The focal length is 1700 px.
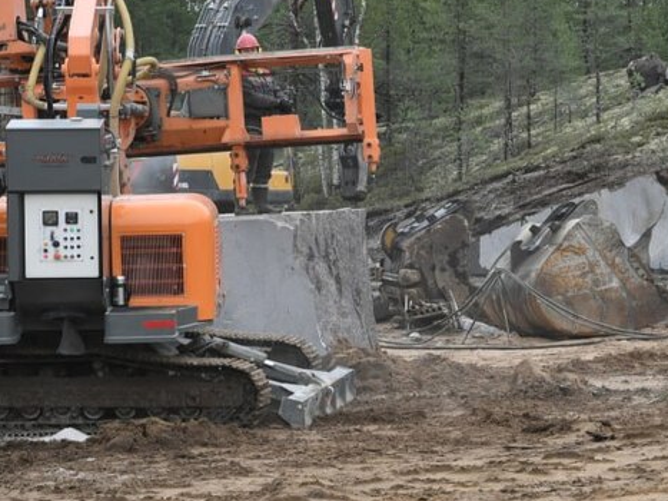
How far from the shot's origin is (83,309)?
36.6ft

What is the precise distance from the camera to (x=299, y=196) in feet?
125

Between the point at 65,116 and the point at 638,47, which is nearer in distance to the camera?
the point at 65,116

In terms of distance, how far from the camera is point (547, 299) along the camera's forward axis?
1821 cm

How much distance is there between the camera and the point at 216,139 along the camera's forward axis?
13345 millimetres

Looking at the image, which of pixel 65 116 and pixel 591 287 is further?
pixel 591 287

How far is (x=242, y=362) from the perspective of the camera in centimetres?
1133

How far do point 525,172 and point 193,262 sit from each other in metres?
20.1

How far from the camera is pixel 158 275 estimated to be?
440 inches

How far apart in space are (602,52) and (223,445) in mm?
32359

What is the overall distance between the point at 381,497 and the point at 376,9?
33.3 metres

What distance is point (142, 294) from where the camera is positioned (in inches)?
439

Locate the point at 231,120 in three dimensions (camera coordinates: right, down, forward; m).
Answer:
(-0.80, -1.01, 13.31)

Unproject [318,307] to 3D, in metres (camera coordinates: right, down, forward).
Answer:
(-0.14, 0.49, 14.87)

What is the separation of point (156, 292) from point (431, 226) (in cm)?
962

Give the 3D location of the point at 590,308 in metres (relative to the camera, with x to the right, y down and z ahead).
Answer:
(2.75, 0.62, 18.17)

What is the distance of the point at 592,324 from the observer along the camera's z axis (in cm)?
1807

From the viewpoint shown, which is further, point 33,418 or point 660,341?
point 660,341

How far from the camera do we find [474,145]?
3938 centimetres

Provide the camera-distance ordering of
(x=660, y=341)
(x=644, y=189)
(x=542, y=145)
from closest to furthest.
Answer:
1. (x=660, y=341)
2. (x=644, y=189)
3. (x=542, y=145)

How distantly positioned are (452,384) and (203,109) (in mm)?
3067

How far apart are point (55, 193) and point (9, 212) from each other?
1.09ft

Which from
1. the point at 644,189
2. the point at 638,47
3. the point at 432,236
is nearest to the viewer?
the point at 432,236
